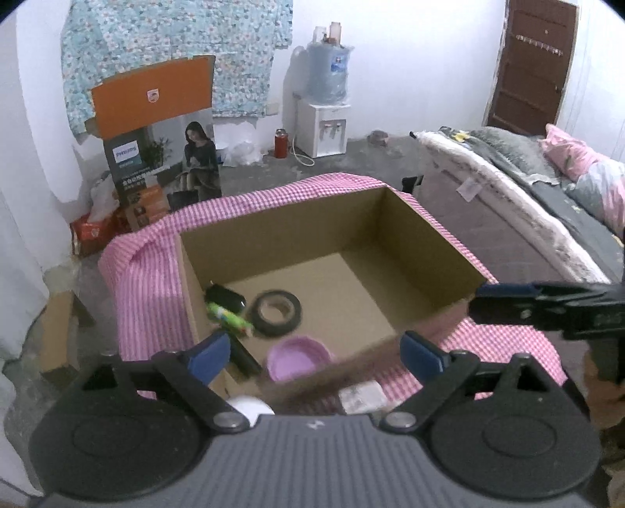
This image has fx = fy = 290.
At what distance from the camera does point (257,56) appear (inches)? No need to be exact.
55 in

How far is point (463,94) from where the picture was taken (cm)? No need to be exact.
222 cm

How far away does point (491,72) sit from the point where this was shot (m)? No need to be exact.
2.13 m

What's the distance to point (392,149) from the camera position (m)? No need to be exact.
2.08 m

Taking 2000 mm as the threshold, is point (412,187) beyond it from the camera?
No

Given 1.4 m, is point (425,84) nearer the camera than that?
No

